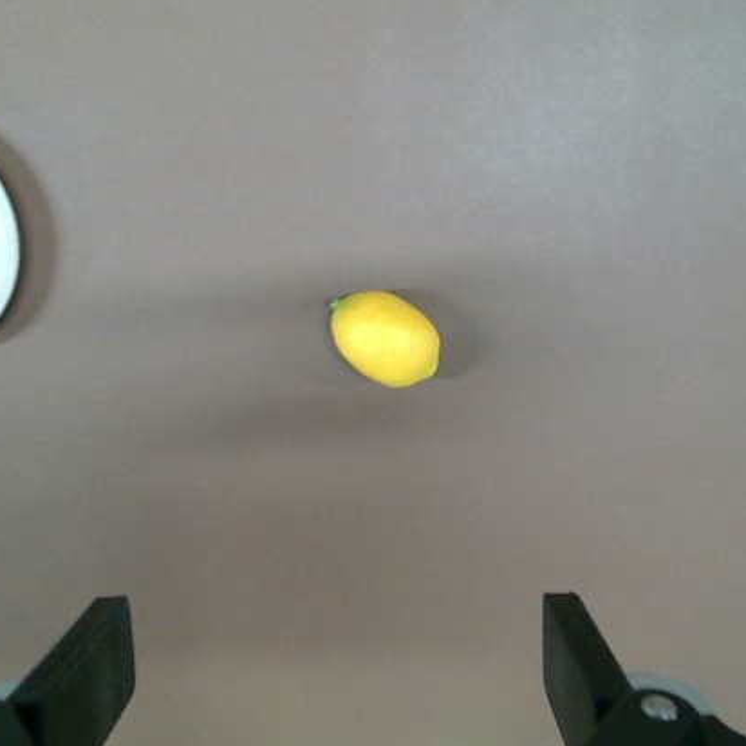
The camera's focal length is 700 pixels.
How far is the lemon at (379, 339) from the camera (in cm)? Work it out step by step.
Physical size ~ 7.7 cm
Opposite edges: (335, 339), (439, 339)
Size in the image = 439 - 335 = 104 px
Distance from the camera = focal length * physical size / size in the image = 700 * 7.7 / 104 = 51.8 cm
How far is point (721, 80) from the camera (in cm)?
48.9
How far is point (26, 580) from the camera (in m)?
0.646
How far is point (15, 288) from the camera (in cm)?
58.8
